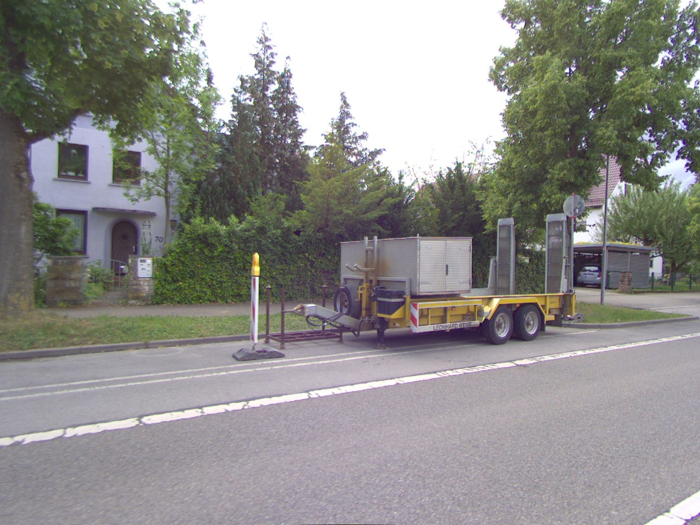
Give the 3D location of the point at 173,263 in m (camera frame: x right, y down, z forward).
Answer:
(-4.97, 0.01, 12.11)

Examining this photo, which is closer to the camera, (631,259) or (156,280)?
(156,280)

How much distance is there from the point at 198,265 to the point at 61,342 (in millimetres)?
5408

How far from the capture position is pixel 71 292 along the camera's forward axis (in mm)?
10858

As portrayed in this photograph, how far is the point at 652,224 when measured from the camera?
2919 cm

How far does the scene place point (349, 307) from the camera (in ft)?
28.4

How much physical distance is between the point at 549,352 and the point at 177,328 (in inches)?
278

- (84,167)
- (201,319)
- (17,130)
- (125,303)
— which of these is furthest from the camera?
(84,167)

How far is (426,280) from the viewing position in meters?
7.66

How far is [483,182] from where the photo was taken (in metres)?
17.1

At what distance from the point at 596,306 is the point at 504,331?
8.37 m

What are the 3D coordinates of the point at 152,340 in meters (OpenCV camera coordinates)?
(-3.57, 1.36, 7.77)

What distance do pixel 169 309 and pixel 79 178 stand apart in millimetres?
10182

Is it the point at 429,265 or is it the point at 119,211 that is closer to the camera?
the point at 429,265

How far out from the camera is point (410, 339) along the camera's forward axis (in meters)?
7.76

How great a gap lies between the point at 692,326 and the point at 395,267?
9317 millimetres

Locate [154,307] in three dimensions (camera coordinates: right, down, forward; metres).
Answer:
(-4.92, 1.09, 10.84)

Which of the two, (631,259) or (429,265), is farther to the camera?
(631,259)

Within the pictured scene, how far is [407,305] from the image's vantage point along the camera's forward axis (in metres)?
7.35

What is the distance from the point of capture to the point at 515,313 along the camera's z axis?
9170mm

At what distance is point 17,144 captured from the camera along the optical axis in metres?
7.61

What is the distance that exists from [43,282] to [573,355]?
1179cm

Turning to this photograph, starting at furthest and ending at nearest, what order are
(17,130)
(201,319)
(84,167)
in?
(84,167), (201,319), (17,130)
